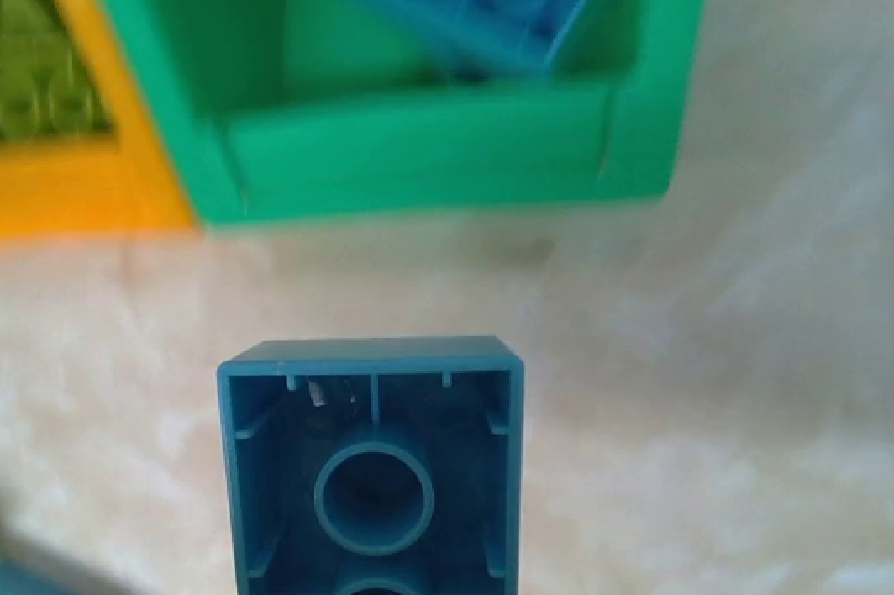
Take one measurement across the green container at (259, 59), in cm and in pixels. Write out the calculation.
True size ≈ 12.1 cm
Edge pixels: (148, 104), (684, 104)
Size in the image = 684 - 148 = 536 px
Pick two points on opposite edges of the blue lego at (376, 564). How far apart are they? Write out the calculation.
True size ≈ 3.3 cm
Edge pixels: (236, 564), (516, 564)
Size in the image = 516 - 236 = 280 px
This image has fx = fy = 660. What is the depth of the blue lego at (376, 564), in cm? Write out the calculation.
Distance from the camera = focal length * true size / size in the image = 660 * 3.3 / 280 = 7.8 cm
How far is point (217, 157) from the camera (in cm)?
16.5
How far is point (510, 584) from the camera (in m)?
0.076
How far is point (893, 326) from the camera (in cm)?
16.3
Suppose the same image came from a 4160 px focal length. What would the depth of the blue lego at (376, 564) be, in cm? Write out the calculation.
Distance from the camera = focal length * true size / size in the image = 4160 * 3.3 / 280 = 49.0 cm
